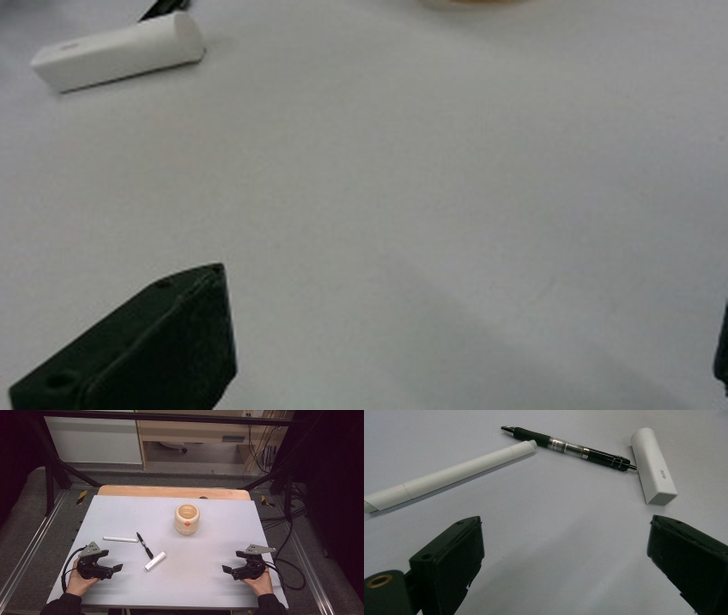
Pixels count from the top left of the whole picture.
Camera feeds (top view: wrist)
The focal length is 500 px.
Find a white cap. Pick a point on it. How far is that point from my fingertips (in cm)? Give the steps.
Where the fingertips would meet: at (466, 273), depth ≈ 11.2 cm
White cap: at (120, 49), depth ≈ 25.6 cm
Forward = object depth − fingertip depth = 25.6 − 11.2 = 14.4 cm
Right of the fingertips ≈ -16.8 cm
Down from the fingertips ≈ -10.8 cm
Straight-line distance = √(forward² + right² + down²) = √(14.4² + (-16.8)² + (-10.8)²) = 24.6 cm
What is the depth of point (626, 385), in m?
0.12
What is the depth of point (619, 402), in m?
0.12
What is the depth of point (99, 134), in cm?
24.4
